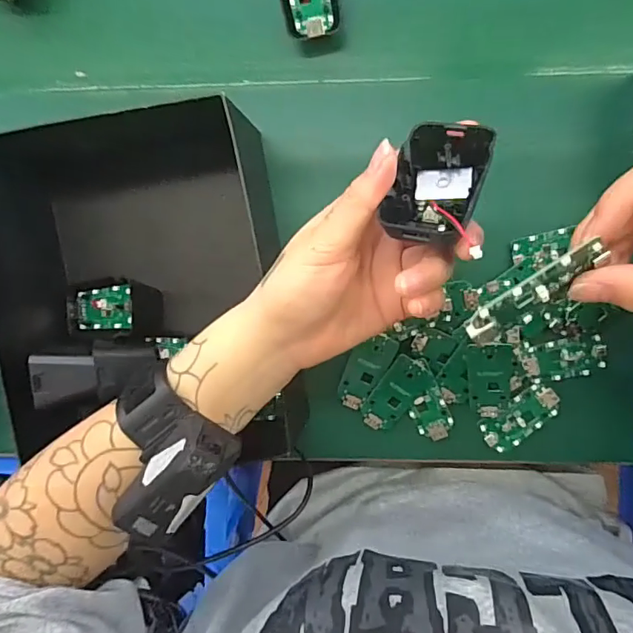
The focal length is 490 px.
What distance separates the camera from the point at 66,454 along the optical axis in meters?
0.28

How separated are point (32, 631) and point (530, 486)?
14.86 inches

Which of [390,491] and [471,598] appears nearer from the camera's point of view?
[471,598]

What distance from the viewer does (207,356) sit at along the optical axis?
0.27 meters

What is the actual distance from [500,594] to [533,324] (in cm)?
19.3

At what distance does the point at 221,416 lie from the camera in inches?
10.94

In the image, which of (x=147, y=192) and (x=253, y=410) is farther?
(x=147, y=192)

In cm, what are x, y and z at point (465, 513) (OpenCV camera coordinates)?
(11.4, 14.9, 36.8)

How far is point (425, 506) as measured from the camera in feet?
1.27

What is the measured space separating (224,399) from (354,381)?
0.14 meters

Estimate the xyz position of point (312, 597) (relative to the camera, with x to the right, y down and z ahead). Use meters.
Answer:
(-0.001, 0.143, 0.255)

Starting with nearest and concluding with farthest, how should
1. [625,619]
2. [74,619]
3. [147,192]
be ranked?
1. [625,619]
2. [74,619]
3. [147,192]

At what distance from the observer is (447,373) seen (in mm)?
371

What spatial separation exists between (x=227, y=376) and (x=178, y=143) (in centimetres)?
22.9

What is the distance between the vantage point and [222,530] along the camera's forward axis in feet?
1.47

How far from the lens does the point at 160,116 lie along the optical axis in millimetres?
389

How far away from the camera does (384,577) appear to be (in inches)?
9.98

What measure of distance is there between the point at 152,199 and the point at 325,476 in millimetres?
289

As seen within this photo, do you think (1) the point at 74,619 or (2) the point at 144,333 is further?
(2) the point at 144,333

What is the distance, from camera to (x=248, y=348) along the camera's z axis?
0.26 metres

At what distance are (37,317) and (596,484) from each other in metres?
0.51

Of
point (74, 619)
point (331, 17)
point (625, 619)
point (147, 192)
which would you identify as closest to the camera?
point (625, 619)

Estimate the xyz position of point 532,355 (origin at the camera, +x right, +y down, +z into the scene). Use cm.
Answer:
(16.7, 3.0, 36.6)
